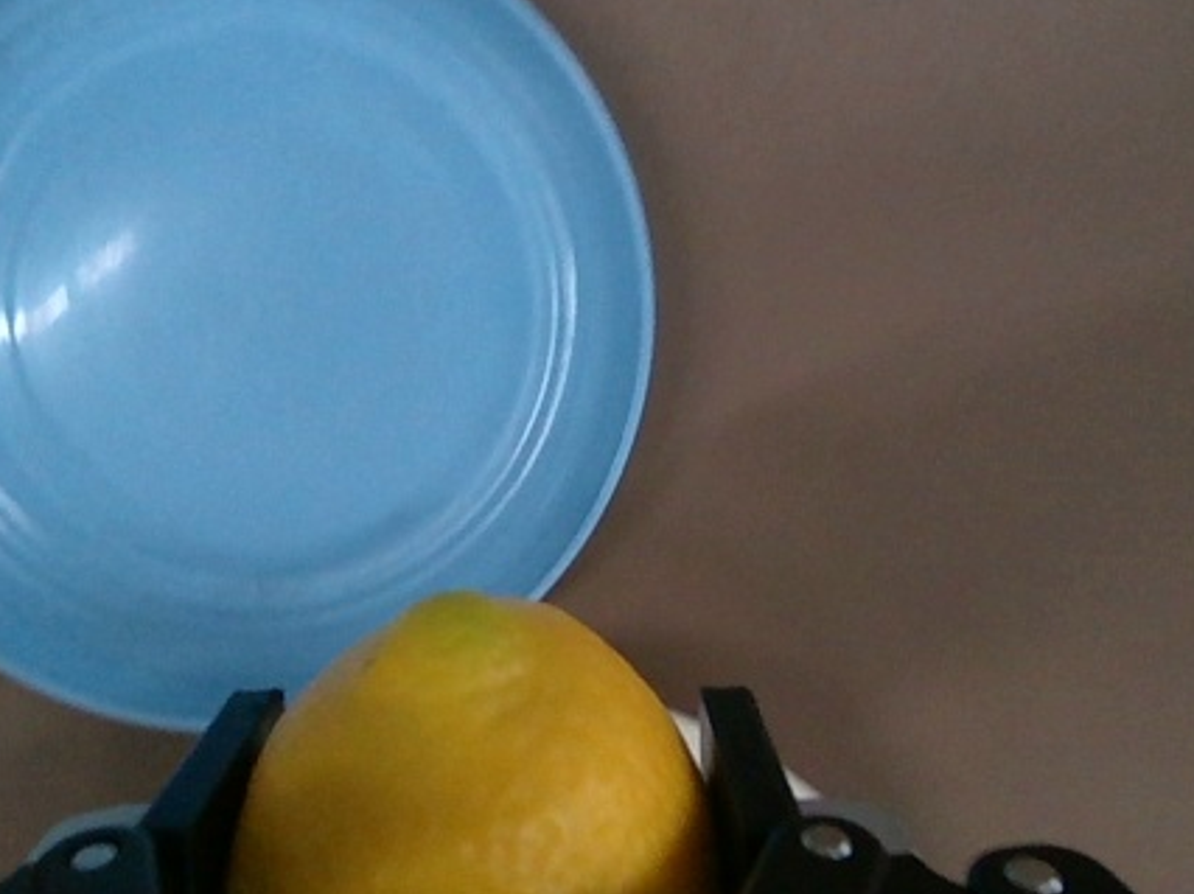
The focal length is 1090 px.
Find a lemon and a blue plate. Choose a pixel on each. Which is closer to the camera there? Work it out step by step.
Lemon: at (477, 822), depth ≈ 11.8 cm
Blue plate: at (222, 290), depth ≈ 26.0 cm
Depths: 11.8 < 26.0
Closer to the camera: lemon
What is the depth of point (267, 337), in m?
0.261
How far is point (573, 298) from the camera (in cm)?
25.6
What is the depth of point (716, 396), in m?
0.278
